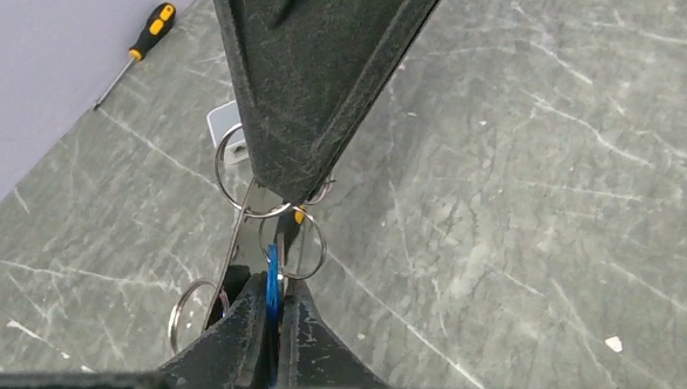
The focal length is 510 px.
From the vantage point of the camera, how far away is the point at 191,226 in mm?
470

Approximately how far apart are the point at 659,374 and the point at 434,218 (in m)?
0.18

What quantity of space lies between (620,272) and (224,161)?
0.36 meters

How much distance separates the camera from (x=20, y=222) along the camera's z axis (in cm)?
53.6

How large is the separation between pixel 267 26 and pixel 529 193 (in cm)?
34.8

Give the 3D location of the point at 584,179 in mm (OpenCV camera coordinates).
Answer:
(184, -10, 404)

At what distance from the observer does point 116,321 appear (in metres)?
0.42

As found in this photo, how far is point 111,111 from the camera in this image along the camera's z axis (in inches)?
24.81

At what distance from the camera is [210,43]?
67.3cm

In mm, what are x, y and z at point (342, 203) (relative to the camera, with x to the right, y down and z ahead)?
(-1, 8, 445)

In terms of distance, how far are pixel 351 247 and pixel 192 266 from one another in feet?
0.47

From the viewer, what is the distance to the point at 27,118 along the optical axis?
58.6 centimetres

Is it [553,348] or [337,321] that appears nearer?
[553,348]

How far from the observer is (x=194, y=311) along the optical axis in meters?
0.41

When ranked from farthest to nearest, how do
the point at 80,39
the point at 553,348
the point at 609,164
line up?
1. the point at 80,39
2. the point at 609,164
3. the point at 553,348

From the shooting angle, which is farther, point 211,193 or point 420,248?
point 211,193

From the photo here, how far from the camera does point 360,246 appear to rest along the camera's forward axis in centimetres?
41.2

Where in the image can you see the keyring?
(218,171)
